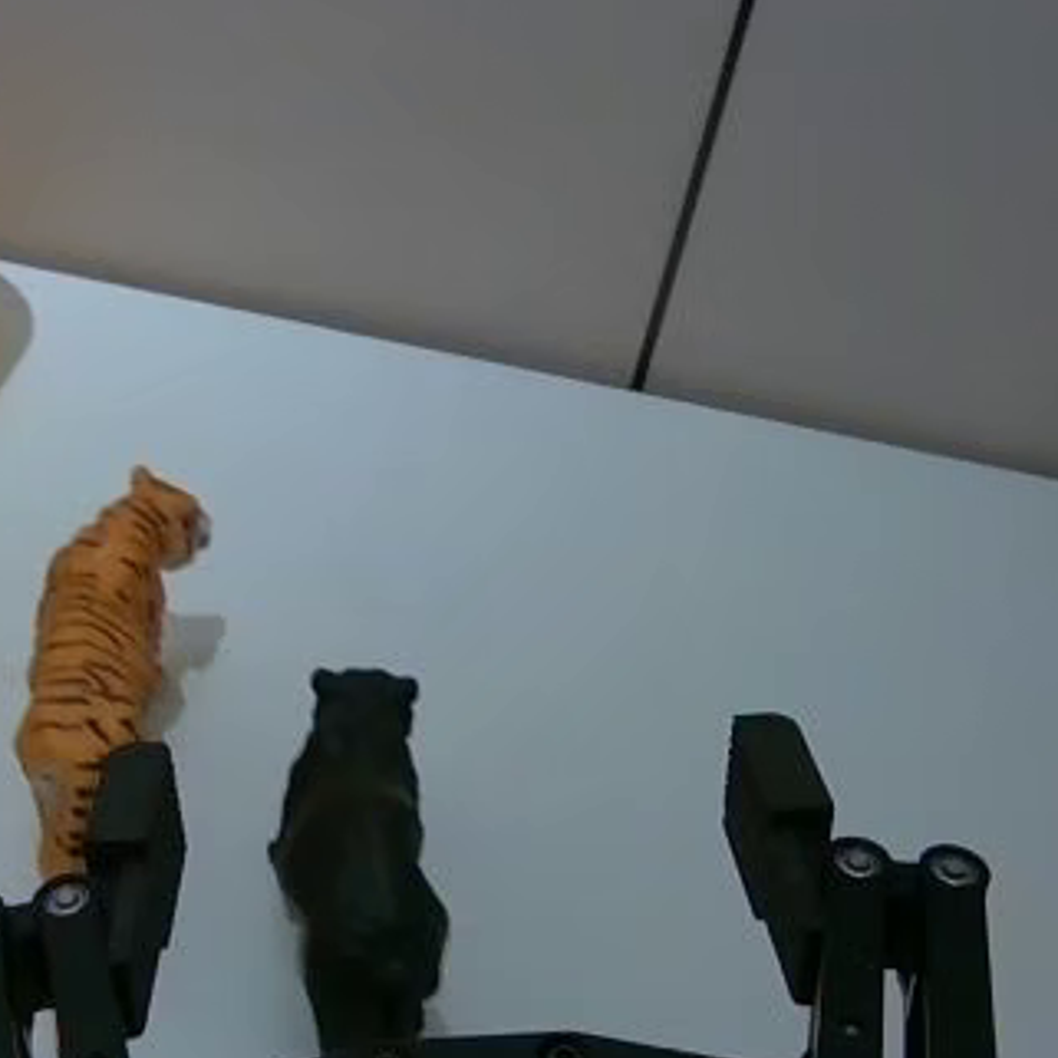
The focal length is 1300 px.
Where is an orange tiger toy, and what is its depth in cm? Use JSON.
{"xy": [100, 611], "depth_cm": 25.7}
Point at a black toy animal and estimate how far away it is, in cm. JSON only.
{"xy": [347, 842], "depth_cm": 23.9}
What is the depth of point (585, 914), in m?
0.281
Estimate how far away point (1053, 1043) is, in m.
0.271
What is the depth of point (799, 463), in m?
0.429
